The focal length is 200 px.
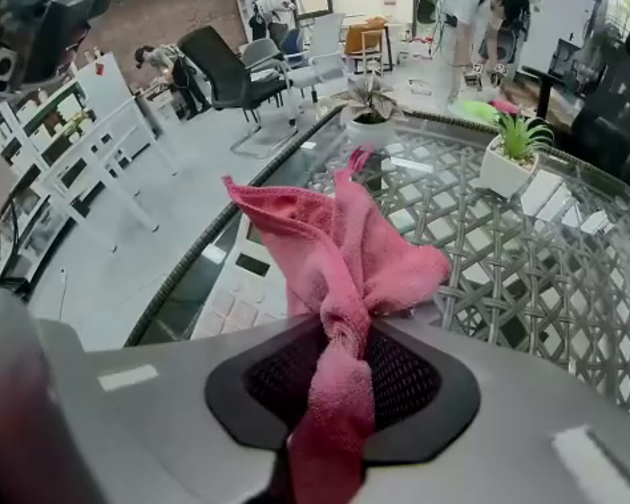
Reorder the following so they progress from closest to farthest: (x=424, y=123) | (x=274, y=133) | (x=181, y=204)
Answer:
(x=424, y=123), (x=181, y=204), (x=274, y=133)

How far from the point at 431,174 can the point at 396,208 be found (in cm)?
7.3

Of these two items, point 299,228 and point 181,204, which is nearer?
point 299,228

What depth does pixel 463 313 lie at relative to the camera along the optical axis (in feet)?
0.438

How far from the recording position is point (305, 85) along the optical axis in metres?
1.234

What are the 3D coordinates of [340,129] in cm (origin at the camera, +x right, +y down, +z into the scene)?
(3.7, -19.7, 28.4)

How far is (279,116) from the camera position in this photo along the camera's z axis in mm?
1800

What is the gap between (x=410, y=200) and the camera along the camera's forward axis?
0.195 m

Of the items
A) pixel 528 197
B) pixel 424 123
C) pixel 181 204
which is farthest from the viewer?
pixel 181 204

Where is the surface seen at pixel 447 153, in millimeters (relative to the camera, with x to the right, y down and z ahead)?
(180, -132, 215)

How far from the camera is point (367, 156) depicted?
0.240m

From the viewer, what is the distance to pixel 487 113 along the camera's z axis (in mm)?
814

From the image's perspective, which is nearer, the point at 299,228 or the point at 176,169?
the point at 299,228

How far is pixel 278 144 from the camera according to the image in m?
1.504

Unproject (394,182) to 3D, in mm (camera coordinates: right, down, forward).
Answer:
(92, -80, 211)

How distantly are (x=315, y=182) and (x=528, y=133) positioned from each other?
0.241 m

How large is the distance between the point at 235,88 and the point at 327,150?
4.315 feet

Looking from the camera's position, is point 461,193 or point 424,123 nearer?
point 461,193

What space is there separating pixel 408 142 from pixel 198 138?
2.551 meters

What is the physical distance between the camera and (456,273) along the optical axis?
5.86 inches

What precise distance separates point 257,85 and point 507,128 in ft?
5.556

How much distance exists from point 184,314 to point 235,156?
172.3cm

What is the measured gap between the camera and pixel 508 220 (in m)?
0.154
